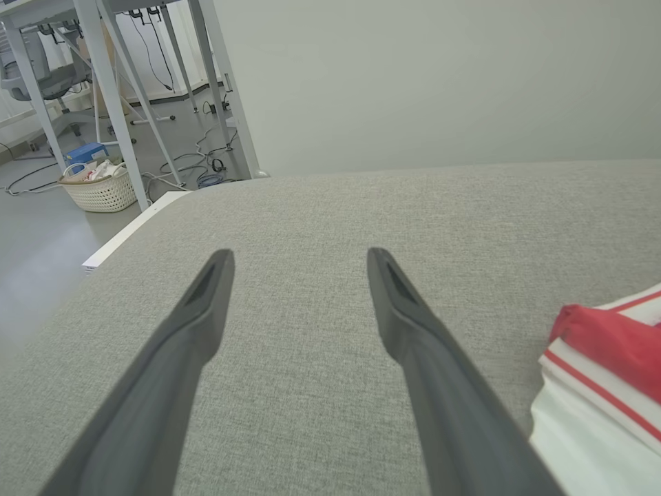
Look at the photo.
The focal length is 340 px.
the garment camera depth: 16.2 cm
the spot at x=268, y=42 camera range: 57.4 cm
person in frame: No
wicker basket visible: Yes
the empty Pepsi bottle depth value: Not in the image
